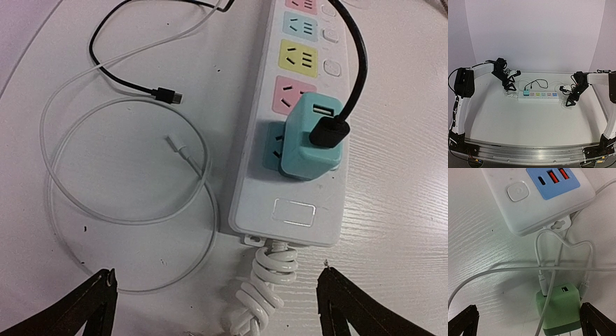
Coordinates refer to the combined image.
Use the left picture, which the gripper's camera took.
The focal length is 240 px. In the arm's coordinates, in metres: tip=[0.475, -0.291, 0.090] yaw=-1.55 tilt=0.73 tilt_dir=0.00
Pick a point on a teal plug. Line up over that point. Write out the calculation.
Teal plug: pixel (306, 140)
Going straight down, the gripper lands at: (215, 264)
Error right in the picture ~ 0.044 m
Error up in the picture ~ 0.067 m
Picture right, in the arm's axes = (cos(yaw), sin(yaw)) = (cos(-1.55), sin(-1.55)) = (0.021, -1.000)
Picture up, in the arm's axes = (-sin(yaw), cos(yaw)) = (1.000, 0.021)
Move = error right * picture right + error up * picture up = 0.044 * (0.021, -1.000) + 0.067 * (1.000, 0.021) = (0.068, -0.043) m
New position = tip + move = (0.475, -0.291) + (0.068, -0.043) = (0.543, -0.334) m
Distance to move = sqrt(0.068**2 + (-0.043)**2) = 0.080 m
Lined up to begin with (within 0.02 m)? 0.080 >= 0.02, so no
